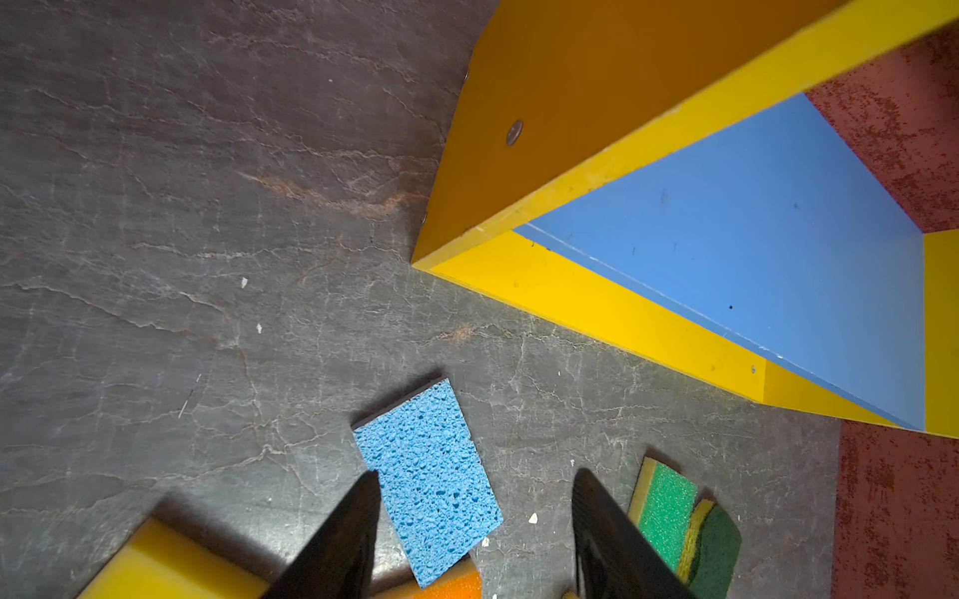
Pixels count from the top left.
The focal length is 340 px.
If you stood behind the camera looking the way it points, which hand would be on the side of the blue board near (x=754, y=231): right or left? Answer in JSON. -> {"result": "right"}
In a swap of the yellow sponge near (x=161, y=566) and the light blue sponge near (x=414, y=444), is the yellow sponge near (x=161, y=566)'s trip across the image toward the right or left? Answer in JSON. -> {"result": "right"}
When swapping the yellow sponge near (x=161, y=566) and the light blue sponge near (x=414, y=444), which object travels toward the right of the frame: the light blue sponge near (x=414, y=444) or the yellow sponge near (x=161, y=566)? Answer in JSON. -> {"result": "the yellow sponge"}
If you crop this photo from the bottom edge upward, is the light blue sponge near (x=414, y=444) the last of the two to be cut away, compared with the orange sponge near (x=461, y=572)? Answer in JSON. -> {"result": "yes"}
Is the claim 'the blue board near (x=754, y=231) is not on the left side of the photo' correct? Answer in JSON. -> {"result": "yes"}
